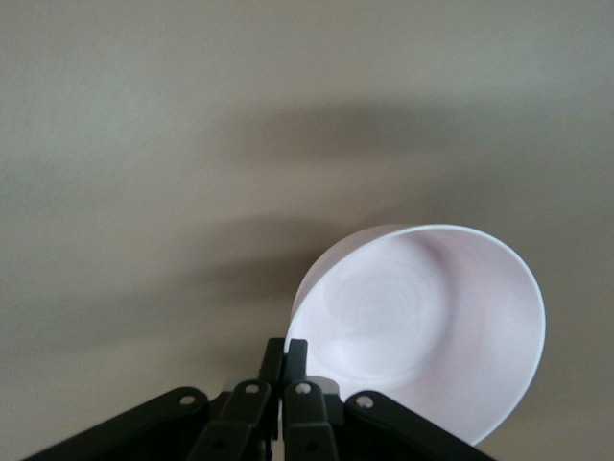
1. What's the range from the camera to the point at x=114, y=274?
approximately 22.3 cm
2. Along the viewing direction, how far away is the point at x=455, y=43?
approximately 21.5 cm
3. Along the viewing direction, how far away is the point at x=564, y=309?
approximately 27.4 cm
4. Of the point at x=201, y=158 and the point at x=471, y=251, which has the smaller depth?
the point at x=471, y=251
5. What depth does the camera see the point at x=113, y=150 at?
approximately 20.6 cm
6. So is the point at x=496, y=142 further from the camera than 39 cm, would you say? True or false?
false
